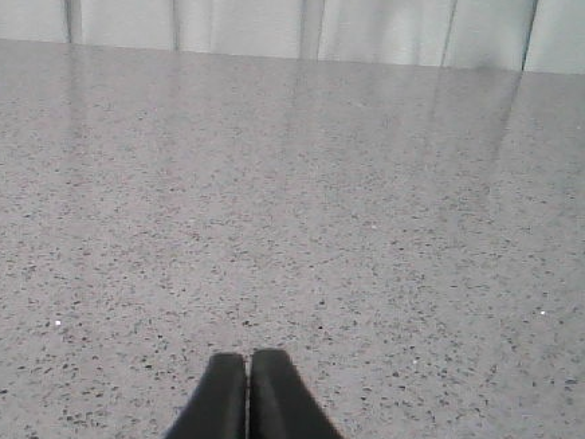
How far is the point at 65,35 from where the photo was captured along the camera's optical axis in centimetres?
72.1

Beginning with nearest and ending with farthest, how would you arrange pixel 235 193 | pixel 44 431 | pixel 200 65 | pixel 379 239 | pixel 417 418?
pixel 44 431 → pixel 417 418 → pixel 379 239 → pixel 235 193 → pixel 200 65

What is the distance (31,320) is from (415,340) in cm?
16.8

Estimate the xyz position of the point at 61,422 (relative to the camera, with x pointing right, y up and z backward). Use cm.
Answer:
(-8.3, -7.3, -23.3)

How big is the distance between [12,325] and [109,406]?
0.068 m

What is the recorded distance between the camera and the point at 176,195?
40.7cm

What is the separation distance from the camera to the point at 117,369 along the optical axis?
260mm

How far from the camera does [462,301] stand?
0.329 m

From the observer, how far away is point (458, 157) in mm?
510

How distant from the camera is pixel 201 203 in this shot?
0.401 metres

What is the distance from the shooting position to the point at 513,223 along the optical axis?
0.413 meters

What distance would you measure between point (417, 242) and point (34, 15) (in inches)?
20.97

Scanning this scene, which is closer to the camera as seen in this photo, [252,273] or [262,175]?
[252,273]

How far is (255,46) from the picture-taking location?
2.440 ft

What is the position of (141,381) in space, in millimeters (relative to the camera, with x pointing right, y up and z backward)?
(-59, -63, -255)

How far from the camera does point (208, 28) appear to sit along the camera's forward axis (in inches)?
28.94

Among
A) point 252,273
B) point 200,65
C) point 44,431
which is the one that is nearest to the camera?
point 44,431

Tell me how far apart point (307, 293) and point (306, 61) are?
468 mm

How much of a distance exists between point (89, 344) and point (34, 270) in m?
0.068

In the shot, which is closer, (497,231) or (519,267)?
(519,267)

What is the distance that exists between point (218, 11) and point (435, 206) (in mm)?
405

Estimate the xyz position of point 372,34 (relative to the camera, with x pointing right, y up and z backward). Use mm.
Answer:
(88, 207, -754)

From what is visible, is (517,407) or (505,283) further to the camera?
(505,283)
